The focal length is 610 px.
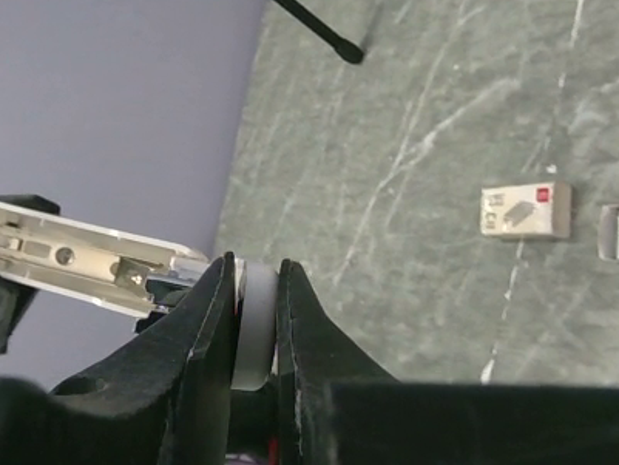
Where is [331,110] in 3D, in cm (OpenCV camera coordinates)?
(2.2, -12.5, 61.9)

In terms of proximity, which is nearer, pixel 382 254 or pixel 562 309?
pixel 562 309

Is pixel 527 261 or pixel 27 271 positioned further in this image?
pixel 527 261

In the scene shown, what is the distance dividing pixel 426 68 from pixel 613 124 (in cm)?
18.1

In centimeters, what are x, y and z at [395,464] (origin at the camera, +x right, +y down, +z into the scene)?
(0.4, 1.2, 3.2)

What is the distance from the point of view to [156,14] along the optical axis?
2.536 feet

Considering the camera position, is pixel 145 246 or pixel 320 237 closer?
pixel 145 246

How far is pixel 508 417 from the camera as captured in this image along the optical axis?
3.4cm

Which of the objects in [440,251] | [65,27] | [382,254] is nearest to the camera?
[440,251]

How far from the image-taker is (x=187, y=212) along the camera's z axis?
0.85 metres

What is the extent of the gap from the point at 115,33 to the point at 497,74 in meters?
0.52

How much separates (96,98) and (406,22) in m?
0.43

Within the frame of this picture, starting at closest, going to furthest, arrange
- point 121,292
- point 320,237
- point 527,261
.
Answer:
point 121,292 → point 527,261 → point 320,237

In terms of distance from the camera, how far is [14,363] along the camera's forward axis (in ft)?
2.58

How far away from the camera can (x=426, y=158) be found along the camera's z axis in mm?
483

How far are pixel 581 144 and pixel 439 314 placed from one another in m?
0.16

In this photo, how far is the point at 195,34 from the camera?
80.2cm

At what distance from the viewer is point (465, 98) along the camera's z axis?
0.45m

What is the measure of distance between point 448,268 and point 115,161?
0.51 meters

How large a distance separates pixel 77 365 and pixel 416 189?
1.862 ft

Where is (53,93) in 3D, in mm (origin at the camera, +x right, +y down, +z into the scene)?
(-321, -174, 734)

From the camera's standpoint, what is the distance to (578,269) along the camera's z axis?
1.179 ft

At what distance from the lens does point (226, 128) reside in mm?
849
